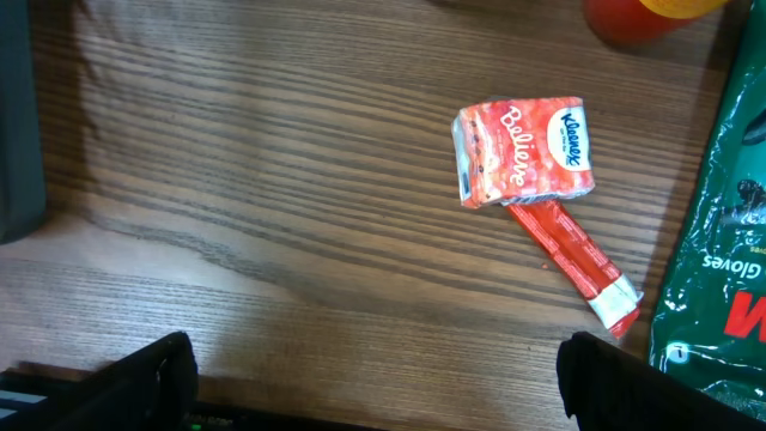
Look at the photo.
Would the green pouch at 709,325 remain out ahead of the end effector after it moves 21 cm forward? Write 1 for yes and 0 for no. 0
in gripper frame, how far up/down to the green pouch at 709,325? Shift 98 mm down.
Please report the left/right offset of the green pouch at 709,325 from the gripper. 208 mm to the right, more or less.
